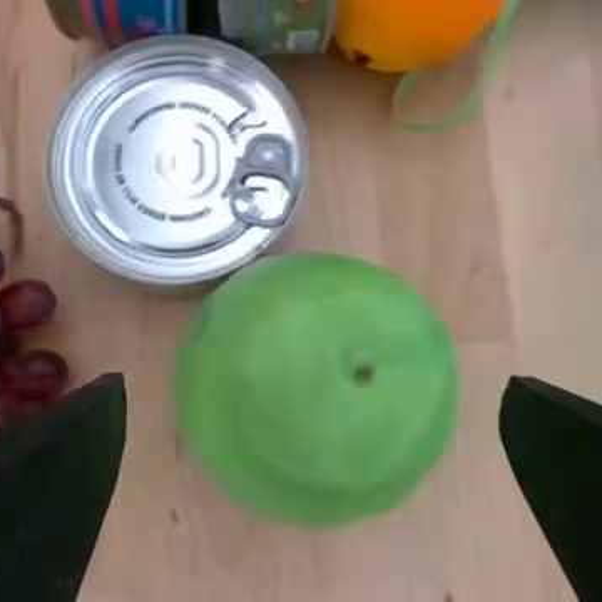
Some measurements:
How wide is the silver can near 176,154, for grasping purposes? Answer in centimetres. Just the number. 8.4
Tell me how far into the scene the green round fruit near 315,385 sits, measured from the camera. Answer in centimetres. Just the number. 13.1
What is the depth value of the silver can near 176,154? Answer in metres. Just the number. 0.175
